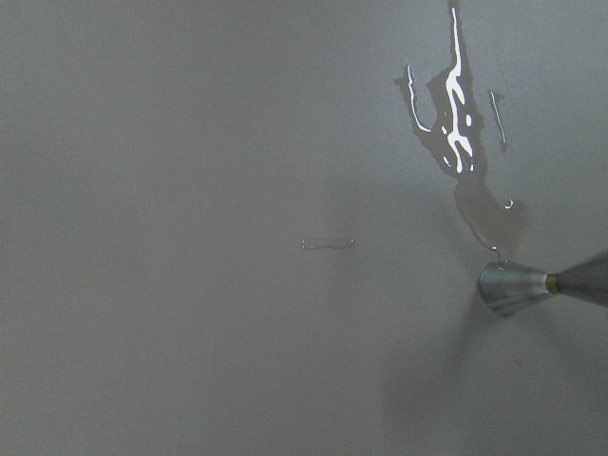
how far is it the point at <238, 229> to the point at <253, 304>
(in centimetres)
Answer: 4.9 centimetres
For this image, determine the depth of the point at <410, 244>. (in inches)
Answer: 12.5 inches
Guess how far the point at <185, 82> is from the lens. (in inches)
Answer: 11.6 inches
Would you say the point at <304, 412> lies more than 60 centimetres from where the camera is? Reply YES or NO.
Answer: NO
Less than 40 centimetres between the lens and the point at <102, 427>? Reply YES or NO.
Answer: YES
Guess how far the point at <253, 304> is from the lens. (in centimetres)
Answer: 28.2 centimetres
